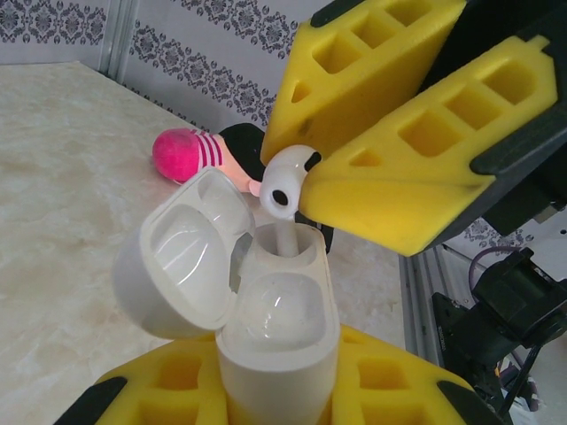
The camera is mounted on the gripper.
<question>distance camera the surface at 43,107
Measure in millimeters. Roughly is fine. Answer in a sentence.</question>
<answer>The surface at 43,107 sits 491 millimeters from the camera.</answer>
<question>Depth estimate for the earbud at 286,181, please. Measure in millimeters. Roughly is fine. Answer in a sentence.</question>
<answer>In camera coordinates, the earbud at 286,181 has a depth of 81 millimeters.</answer>
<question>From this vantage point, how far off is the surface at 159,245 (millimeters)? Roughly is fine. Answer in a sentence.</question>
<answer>The camera is separated from the surface at 159,245 by 61 millimeters.</answer>
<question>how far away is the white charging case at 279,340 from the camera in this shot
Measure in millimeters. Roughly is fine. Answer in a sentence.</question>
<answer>The z-distance from the camera to the white charging case at 279,340 is 59 millimeters.</answer>
